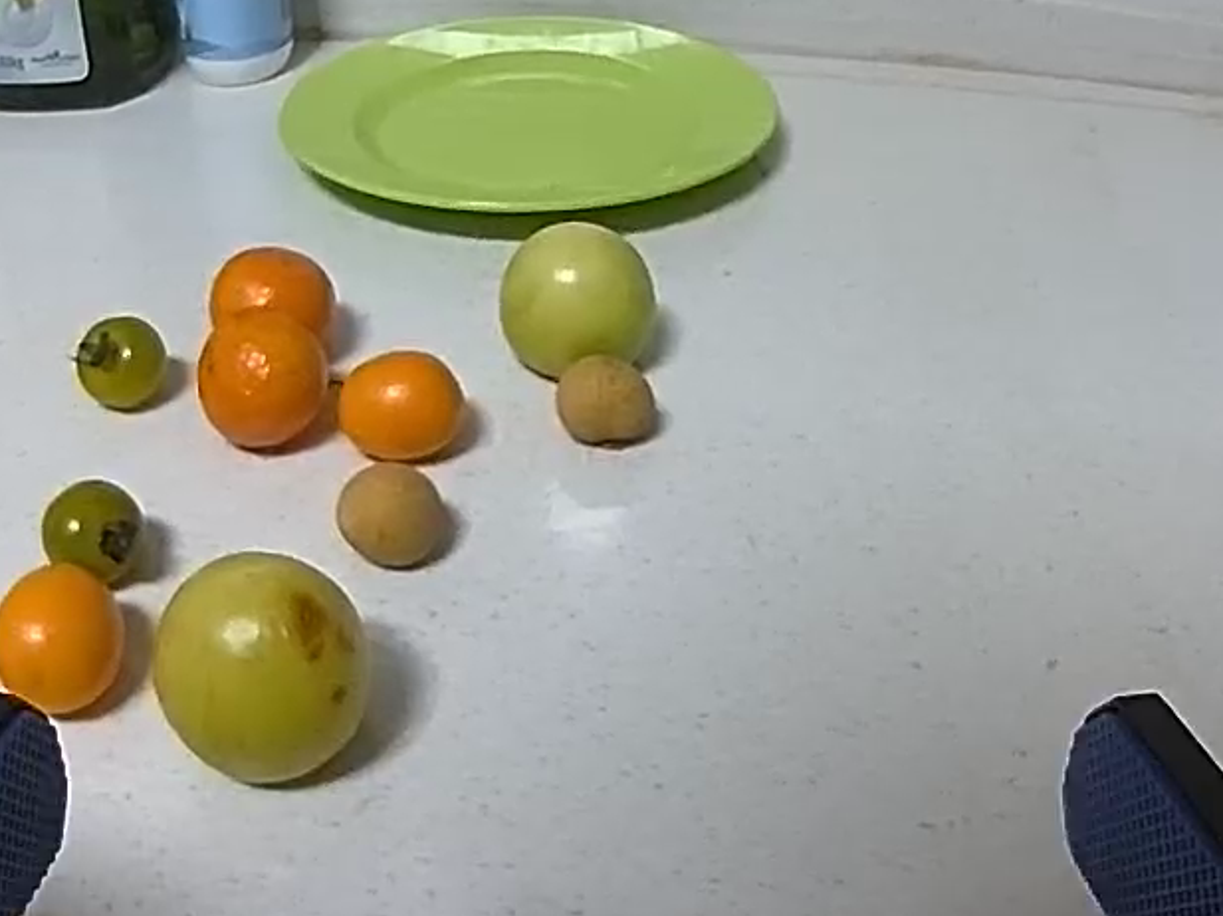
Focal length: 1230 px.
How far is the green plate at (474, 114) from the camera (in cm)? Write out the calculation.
True size ≈ 22.1 cm
Edge pixels: (282, 115), (776, 115)
Size in the image = 776 - 282 = 494 px
Depth = focal length × true size / size in the image = 1230 × 22.1 / 494 = 55.0 cm
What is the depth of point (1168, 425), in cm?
37.0
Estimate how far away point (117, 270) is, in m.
0.458
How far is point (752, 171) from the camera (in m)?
0.528
